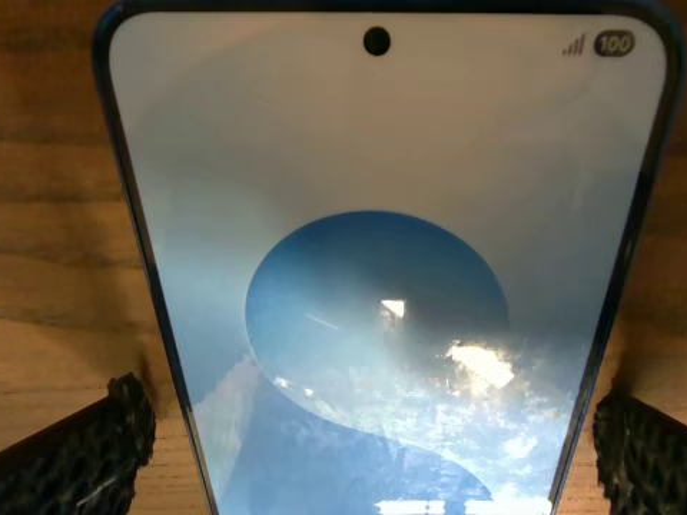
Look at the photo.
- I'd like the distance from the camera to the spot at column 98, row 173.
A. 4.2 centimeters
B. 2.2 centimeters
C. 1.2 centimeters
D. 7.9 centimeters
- D
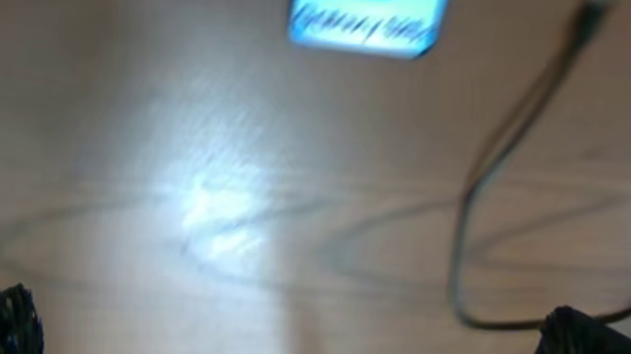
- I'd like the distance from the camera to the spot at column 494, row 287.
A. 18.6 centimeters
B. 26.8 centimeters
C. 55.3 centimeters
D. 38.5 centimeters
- D
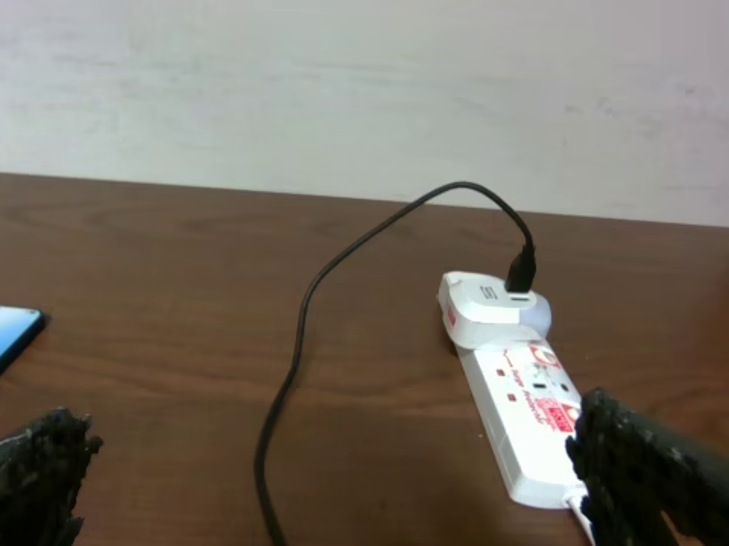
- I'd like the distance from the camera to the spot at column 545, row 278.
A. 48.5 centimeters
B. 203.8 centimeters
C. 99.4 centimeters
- A
